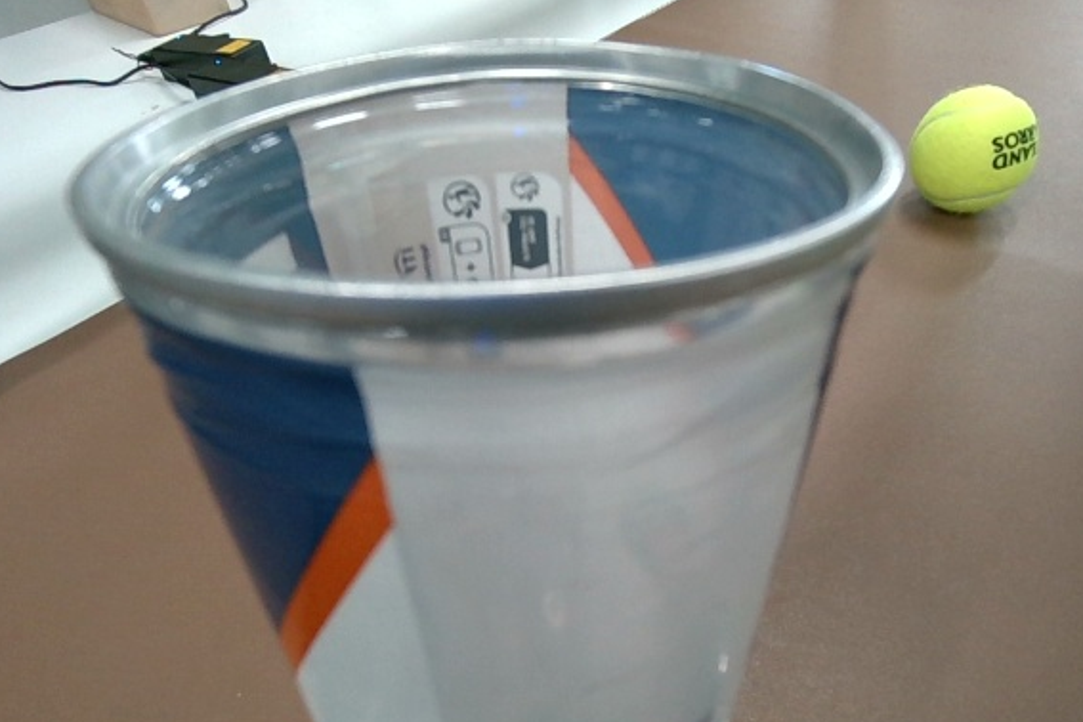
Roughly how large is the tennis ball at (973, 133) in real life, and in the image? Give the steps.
Physical size: about 6.6 cm
Opposite edges: (973, 86), (973, 212)
Apparent size = 212 - 86 = 126 px
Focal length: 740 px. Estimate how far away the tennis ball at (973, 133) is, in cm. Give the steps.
Depth = focal length * physical size / apparent size = 740 * 6.6 / 126 = 38.8 cm
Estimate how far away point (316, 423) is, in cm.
7.0
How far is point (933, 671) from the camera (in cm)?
24.4
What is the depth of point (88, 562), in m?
0.301
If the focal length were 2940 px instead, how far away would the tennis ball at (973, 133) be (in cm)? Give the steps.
Depth = focal length * physical size / apparent size = 2940 * 6.6 / 126 = 154.0 cm
